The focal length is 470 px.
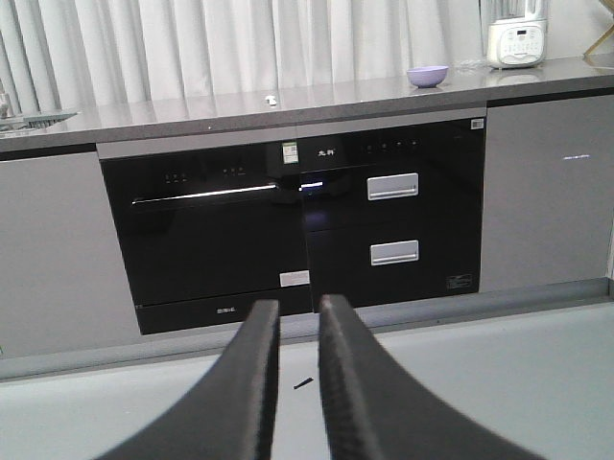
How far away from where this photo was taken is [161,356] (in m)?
1.678

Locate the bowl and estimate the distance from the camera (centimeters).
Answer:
[427, 76], 150.5 centimeters

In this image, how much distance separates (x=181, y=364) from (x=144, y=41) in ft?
4.089

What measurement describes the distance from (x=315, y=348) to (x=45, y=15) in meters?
1.617

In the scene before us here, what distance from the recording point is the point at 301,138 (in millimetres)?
1427

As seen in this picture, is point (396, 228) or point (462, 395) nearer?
point (462, 395)

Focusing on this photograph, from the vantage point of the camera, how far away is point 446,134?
1469 mm

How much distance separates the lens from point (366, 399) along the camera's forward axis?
0.236 ft

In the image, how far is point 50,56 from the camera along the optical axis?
1919mm

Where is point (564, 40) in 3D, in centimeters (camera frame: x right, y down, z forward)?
(113.1, -71.4, 202.1)

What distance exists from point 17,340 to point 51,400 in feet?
0.767

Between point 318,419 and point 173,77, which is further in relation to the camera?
point 173,77

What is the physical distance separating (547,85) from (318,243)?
0.842m

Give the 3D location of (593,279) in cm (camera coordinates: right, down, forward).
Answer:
(105.7, 24.6, 170.9)

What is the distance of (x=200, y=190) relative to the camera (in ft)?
4.788

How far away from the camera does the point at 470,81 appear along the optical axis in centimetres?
158.0

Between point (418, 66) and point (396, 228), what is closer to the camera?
point (396, 228)

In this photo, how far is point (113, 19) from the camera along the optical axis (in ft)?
6.195
